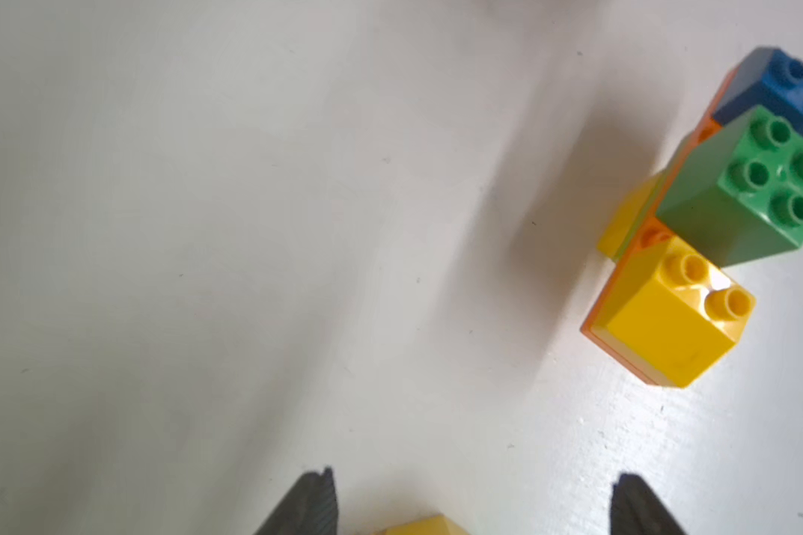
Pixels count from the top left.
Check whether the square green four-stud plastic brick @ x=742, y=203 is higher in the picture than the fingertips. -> yes
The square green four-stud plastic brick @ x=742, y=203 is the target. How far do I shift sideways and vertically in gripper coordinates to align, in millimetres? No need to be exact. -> right by 81 / up by 23
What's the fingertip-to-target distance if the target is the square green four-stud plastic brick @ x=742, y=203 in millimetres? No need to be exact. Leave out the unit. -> 112
